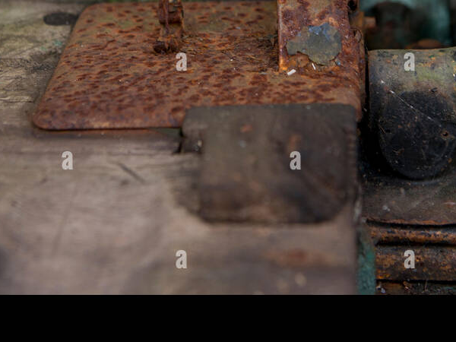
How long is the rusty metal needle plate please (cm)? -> Around 18.6 cm.
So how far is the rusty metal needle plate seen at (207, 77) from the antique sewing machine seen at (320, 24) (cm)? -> Around 7.5 cm.
